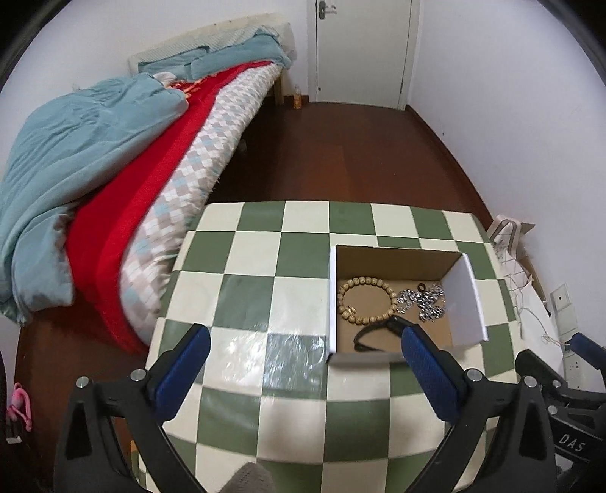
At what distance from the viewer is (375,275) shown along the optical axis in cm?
30.8

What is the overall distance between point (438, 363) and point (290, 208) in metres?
0.35

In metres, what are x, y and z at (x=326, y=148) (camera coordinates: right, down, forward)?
(0.132, -0.674, 1.329)

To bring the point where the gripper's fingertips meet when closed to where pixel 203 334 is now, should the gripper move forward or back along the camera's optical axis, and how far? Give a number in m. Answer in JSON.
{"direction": "back", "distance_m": 0.027}

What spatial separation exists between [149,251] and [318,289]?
29.5 centimetres

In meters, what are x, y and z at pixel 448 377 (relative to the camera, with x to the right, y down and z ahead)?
(0.053, 0.045, 0.065)

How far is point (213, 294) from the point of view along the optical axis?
0.31 metres

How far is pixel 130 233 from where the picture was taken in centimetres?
32.2

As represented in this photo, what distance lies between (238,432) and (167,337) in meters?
0.16

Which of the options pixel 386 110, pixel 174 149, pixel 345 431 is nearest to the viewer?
pixel 345 431

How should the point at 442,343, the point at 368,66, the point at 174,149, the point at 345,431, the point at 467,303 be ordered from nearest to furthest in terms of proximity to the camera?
the point at 345,431, the point at 467,303, the point at 442,343, the point at 174,149, the point at 368,66

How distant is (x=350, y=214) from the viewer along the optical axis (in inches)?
15.19

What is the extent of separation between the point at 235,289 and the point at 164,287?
13.7 centimetres

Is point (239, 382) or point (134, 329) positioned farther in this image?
point (134, 329)

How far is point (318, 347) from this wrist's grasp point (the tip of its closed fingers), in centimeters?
15.6

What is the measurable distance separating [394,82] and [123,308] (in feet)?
7.90

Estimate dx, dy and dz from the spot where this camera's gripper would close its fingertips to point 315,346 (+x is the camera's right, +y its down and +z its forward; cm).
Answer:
(1.3, 7.4, 13.6)

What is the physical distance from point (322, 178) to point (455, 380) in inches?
46.27

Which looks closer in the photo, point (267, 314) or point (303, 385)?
point (303, 385)

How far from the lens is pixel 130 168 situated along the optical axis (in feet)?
1.40

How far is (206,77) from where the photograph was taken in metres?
1.07

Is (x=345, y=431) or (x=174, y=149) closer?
(x=345, y=431)

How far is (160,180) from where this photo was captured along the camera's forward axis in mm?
412

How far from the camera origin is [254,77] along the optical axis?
37.20 inches

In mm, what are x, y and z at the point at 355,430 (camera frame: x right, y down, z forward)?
(57, 198, 205)

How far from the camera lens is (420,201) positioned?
1.06m

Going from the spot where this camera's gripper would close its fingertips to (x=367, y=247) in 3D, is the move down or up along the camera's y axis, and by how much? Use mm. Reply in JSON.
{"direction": "up", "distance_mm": 46}
